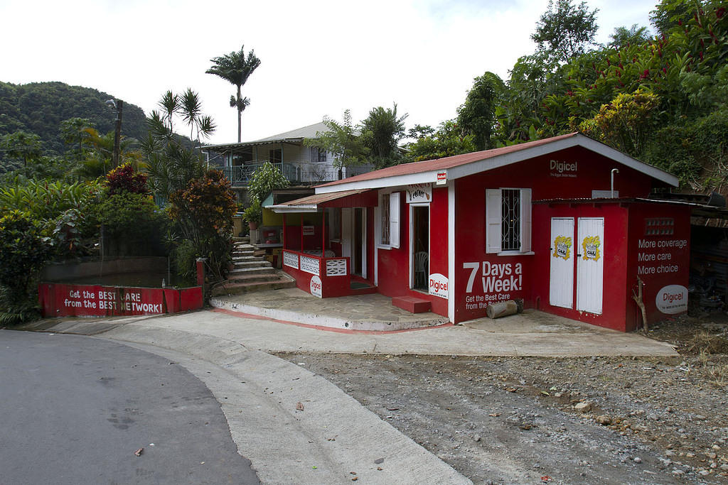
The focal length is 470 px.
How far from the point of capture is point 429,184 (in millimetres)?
9688

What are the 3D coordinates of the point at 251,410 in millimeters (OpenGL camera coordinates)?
(-1301, -1938, -5422)

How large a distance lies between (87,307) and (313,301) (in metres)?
7.15

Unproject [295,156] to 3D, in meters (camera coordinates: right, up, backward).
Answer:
(-4.08, 5.11, -27.91)

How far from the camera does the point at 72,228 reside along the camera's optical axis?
47.2 ft

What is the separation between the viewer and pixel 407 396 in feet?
17.9

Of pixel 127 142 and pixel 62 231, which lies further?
pixel 127 142

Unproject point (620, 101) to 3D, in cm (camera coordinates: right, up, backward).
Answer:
(657, 361, -1204)

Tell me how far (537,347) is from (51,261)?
13997 mm

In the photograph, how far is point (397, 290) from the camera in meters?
11.3

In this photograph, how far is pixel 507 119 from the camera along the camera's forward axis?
67.9 ft

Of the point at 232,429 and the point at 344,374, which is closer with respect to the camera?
the point at 232,429

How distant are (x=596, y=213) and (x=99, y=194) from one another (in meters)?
15.1

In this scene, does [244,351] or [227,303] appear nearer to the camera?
[244,351]

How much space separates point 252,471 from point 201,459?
21.1 inches

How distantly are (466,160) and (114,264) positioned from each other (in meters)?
11.5

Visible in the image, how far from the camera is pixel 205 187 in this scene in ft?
43.2

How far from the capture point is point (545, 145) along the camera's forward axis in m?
8.84

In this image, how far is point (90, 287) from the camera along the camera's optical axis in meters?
13.7

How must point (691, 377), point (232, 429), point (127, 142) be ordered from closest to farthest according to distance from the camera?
point (232, 429)
point (691, 377)
point (127, 142)

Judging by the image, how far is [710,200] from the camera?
8930mm

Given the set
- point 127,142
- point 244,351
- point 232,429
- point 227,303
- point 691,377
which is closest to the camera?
point 232,429

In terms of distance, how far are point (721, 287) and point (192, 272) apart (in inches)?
510
